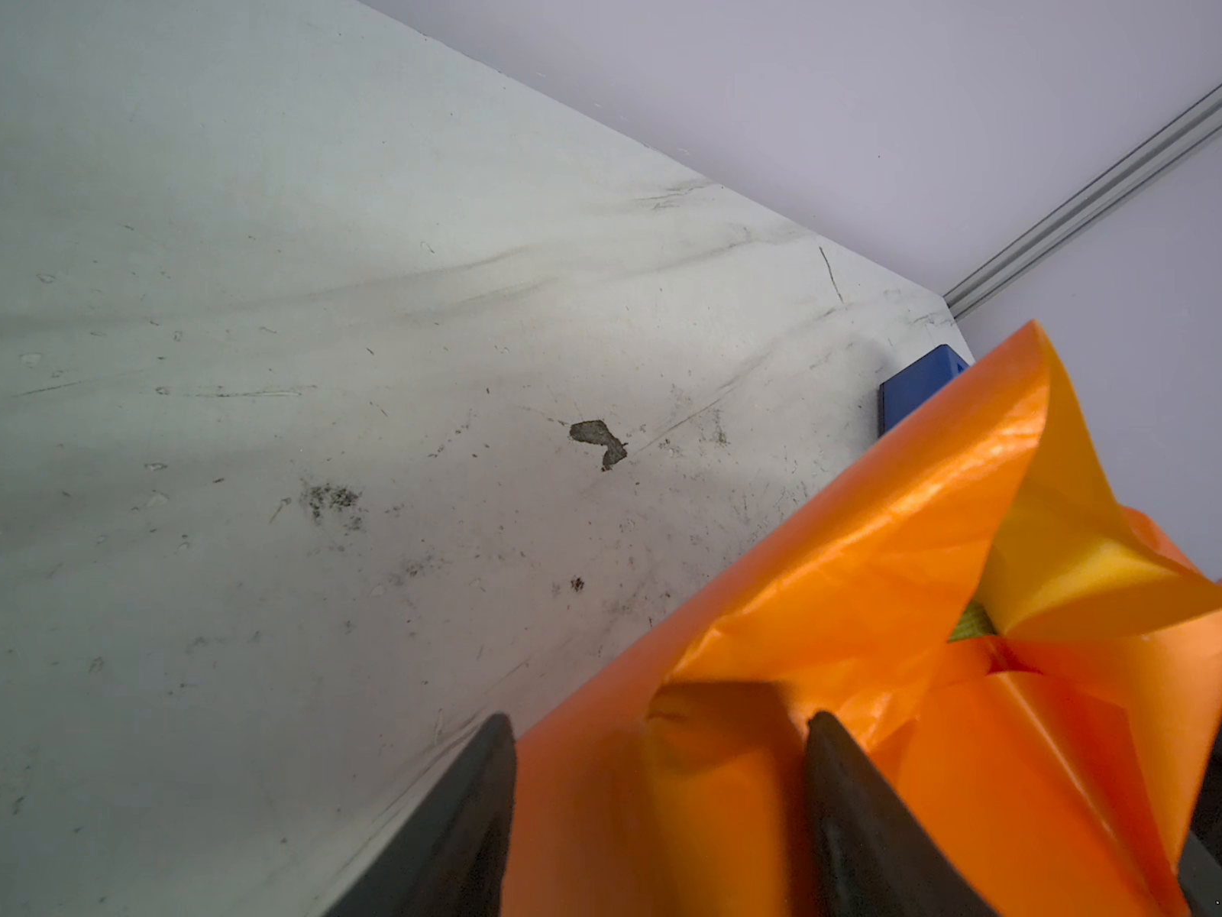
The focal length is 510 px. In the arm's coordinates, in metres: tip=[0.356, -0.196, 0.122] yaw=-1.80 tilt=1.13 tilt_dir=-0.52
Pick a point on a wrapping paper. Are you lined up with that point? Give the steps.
Wrapping paper: at (1040, 733)
Going straight down, the gripper lands at: (663, 745)
Offset right in the image ~ 0.086 m
Offset up in the image ~ 0.004 m
Image right, in the arm's axes = (cos(yaw), sin(yaw)) = (cos(-1.80), sin(-1.80)) = (-0.227, -0.974)
Image up, in the arm's axes = (-sin(yaw), cos(yaw)) = (0.974, -0.227)
Move = offset right * image right + offset up * image up = 0.086 * (-0.227, -0.974) + 0.004 * (0.974, -0.227) = (-0.016, -0.085) m
Goal = tip + move = (0.356, -0.196) + (-0.016, -0.085) = (0.340, -0.281) m
Length of the move = sqrt((-0.016)**2 + (-0.085)**2) = 0.086 m
Lined up (within 0.02 m)? 0.086 >= 0.02, so no
